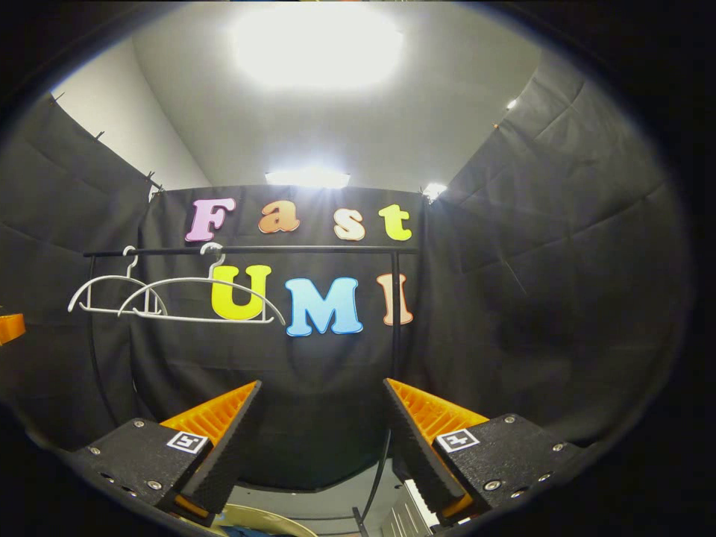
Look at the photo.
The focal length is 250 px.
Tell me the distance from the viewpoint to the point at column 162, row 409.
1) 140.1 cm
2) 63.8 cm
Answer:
2
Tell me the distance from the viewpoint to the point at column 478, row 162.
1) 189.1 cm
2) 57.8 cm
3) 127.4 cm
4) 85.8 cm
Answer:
4
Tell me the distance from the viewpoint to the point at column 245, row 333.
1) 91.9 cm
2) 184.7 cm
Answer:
1
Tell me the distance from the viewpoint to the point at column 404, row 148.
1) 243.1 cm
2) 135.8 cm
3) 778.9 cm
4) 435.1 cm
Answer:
1
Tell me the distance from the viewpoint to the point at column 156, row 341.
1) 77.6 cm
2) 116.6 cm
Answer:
1
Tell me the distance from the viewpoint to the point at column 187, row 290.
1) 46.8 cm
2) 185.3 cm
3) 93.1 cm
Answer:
3
